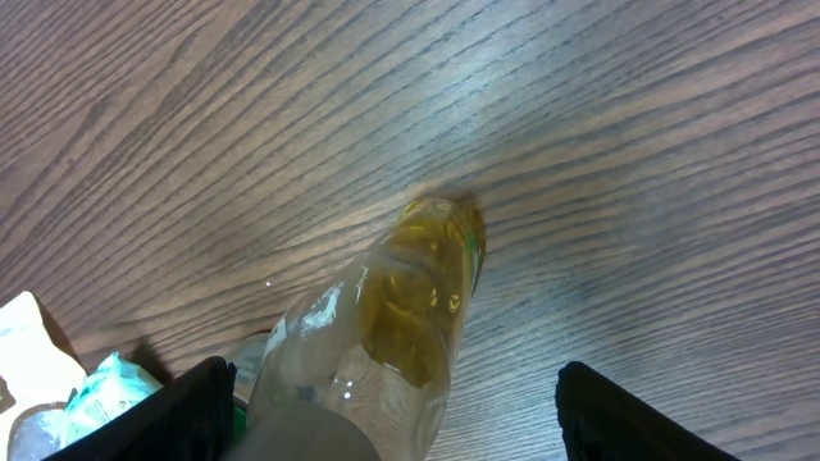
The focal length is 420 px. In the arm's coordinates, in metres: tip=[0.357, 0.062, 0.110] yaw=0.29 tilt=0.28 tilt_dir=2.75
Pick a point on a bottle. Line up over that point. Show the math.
Bottle: at (363, 343)
Going straight down, the gripper lands at: (405, 380)
Gap right in the image ≈ -0.007 m
Gap up in the image ≈ 0.012 m
Image right, in the arm's axes = (cos(yaw), sin(yaw)) = (cos(0.29), sin(0.29)) = (0.958, 0.286)
Image up, in the arm's axes = (-sin(yaw), cos(yaw)) = (-0.286, 0.958)
Move = gap right · image right + gap up · image up = -0.007 · (0.958, 0.286) + 0.012 · (-0.286, 0.958) = (-0.010, 0.009) m
New position = tip + move = (0.357, 0.062) + (-0.010, 0.009) = (0.347, 0.071) m
Length of the move = √((-0.010)² + 0.009²) = 0.013 m
Lined up to begin with (within 0.02 m)? 0.013 < 0.02, so yes
